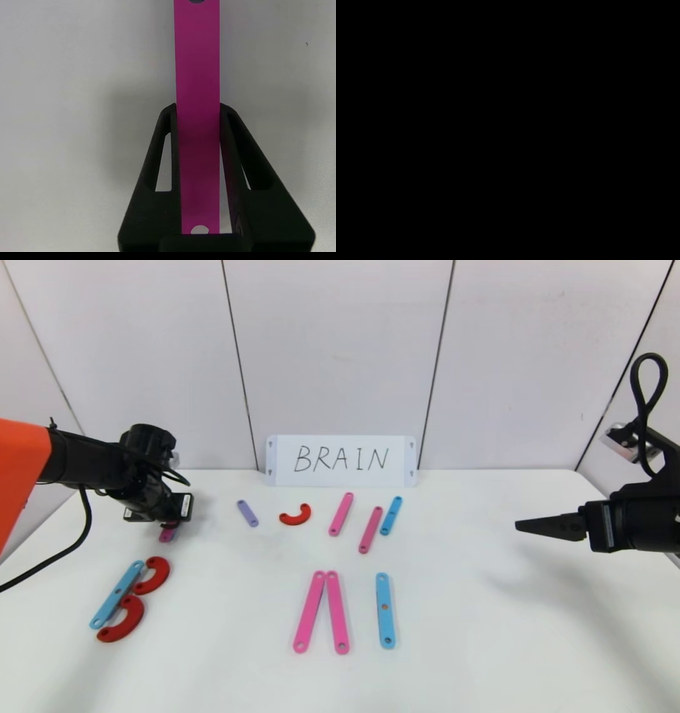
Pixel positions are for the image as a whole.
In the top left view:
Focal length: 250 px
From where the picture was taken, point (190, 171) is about 4.6 in away.
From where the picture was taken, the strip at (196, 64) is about 4.1 in away.
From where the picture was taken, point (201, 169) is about 4.5 in away.
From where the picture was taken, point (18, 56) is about 5.5 in away.
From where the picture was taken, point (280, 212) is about 2.7 in away.
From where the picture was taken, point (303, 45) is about 4.5 in away.
